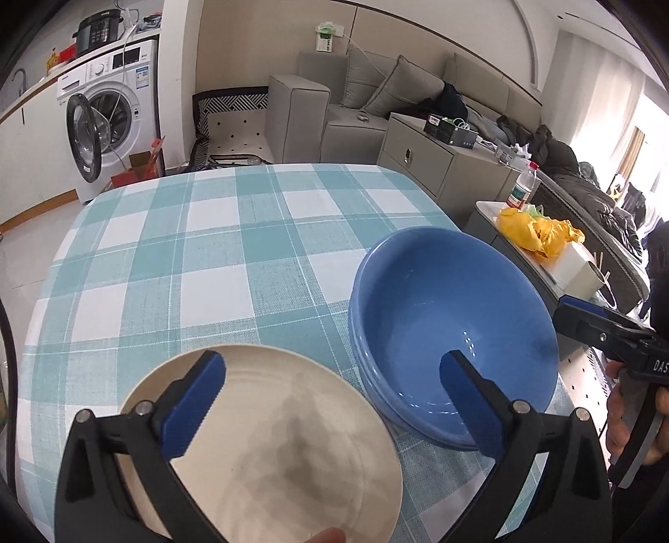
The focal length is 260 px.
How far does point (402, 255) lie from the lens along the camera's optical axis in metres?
0.196

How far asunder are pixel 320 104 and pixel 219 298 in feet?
3.512

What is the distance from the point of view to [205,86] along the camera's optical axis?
1.218 m

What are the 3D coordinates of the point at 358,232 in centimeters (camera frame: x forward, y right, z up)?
(35.3, 3.7, 6.2)

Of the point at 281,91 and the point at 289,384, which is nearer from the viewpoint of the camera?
the point at 289,384

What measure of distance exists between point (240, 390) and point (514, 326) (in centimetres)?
23.7

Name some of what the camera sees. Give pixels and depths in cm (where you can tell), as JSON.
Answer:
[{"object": "washing machine", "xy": [113, 121]}, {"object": "cream plate", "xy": [284, 451], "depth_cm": 15.4}, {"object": "sofa", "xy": [355, 114], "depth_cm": 127.5}, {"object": "checked tablecloth", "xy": [167, 259], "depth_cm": 26.3}, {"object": "yellow bag", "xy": [540, 234]}, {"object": "bottle", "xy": [523, 188], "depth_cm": 66.0}]

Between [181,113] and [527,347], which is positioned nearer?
[527,347]

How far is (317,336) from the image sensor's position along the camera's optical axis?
235 mm

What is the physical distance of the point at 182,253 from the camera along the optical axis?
273 millimetres

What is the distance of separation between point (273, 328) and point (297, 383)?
6.5 cm

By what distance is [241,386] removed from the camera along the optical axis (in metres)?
0.179

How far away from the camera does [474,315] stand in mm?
214

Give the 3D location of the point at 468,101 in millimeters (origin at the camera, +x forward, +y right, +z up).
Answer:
(1635, 1201, 1557)

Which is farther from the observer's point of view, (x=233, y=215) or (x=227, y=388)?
(x=233, y=215)

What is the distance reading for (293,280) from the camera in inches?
10.86

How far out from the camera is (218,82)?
1231mm

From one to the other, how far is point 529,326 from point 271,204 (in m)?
0.360
